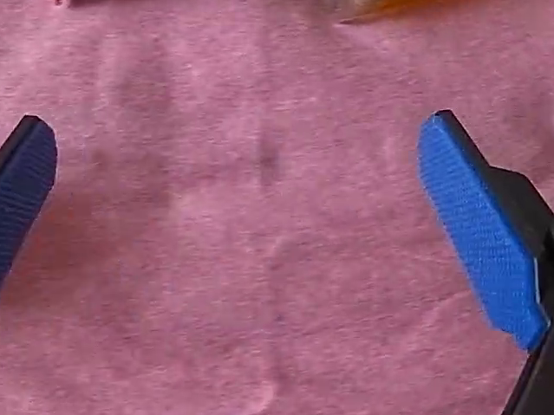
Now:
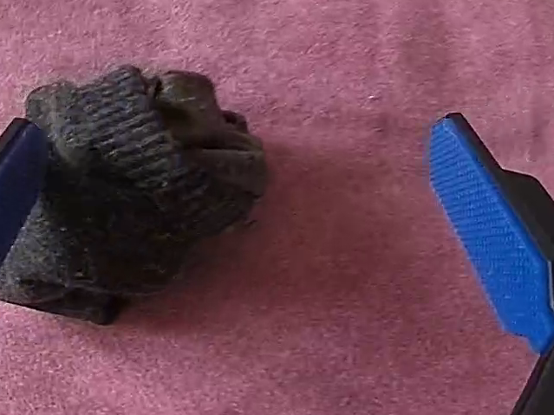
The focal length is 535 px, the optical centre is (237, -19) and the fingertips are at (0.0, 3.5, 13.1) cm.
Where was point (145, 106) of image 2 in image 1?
out of view
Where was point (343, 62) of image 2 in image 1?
[64, 108]
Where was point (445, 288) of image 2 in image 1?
[150, 303]
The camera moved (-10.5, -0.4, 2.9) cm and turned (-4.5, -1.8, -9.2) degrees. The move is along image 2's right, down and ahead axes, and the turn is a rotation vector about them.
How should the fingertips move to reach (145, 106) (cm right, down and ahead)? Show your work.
Match in image 1: out of view, so can't triangulate
Estimated depth ≈ 12.4 cm
Right of the camera = (x - centre x) × depth / focal length = (145 - 237) × 12.4 / 535 = -2.1 cm
Down from the camera = (y - centre y) × depth / focal length = (106 - (-19)) × 12.4 / 535 = 2.9 cm
From the fingertips = (right, down, depth) - fingertips = (-2.1, 2.9, 12.4) - (0.0, 3.5, 13.1) = (-2.1, -0.6, -0.7) cm
Is that point where the fingertips would close? maybe
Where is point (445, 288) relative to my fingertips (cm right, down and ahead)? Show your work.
Match in image 1: (150, 303)
Lens distortion: too large to triangulate
Estimated depth ≈ 13.6 cm
Right of the camera ≈ 6.4 cm
Down from the camera ≈ 9.4 cm
From the fingertips = (right, down, depth) - fingertips = (6.4, 9.4, 13.6) - (0.0, 3.5, 13.1) = (6.4, 5.9, 0.5) cm
Is that point where the fingertips would close? no
